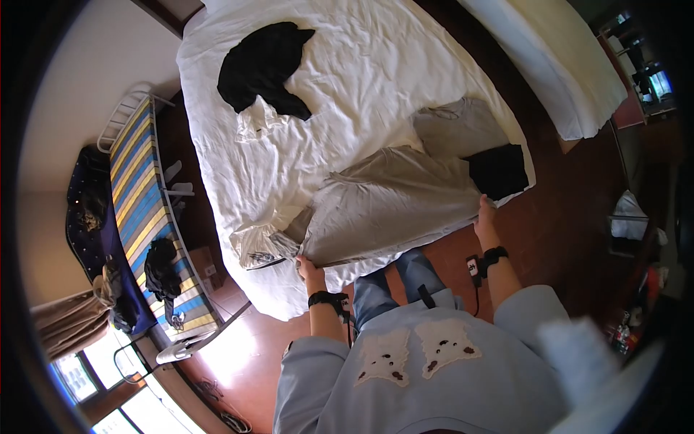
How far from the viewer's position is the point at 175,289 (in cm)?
94.0

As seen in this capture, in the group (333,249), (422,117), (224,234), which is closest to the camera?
(333,249)

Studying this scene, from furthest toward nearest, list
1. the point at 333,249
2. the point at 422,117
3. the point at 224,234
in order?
1. the point at 224,234
2. the point at 422,117
3. the point at 333,249

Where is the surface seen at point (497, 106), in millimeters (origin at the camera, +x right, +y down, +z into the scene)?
(542, -403, 633)

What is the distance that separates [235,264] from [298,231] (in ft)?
1.05

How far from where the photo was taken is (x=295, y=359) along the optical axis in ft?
0.95

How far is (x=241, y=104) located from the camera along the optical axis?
0.70 m

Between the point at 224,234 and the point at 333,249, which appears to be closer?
the point at 333,249

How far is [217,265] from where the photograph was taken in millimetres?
1355

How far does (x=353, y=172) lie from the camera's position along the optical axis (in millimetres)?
593

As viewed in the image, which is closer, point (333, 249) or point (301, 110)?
point (333, 249)

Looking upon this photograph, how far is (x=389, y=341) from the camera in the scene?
290 mm

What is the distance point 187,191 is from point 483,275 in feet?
5.76

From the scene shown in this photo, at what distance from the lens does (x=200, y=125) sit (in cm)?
72.6

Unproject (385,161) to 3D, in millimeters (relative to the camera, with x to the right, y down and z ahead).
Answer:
(86, -137, 581)

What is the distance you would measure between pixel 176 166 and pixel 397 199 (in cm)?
170.4

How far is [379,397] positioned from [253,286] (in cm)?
66.1

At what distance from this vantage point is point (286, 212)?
0.68m

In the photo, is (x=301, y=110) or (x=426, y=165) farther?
(x=301, y=110)

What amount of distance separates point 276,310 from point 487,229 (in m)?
0.71

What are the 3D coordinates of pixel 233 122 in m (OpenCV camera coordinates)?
(-0.464, -0.350, 0.712)

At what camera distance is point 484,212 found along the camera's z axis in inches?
18.15

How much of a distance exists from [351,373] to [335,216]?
402 millimetres
